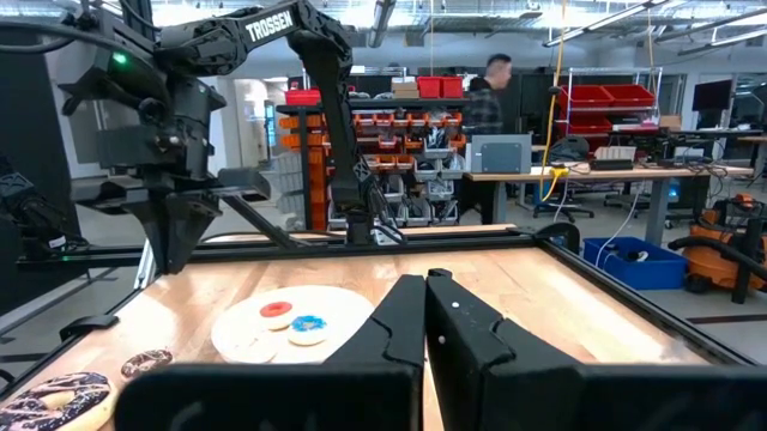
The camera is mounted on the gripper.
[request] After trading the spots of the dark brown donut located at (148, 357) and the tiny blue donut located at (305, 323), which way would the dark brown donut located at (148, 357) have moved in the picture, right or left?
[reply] right
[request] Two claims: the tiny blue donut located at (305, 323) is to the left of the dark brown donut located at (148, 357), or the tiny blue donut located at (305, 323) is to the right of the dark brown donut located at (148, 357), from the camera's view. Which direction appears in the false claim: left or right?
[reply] left
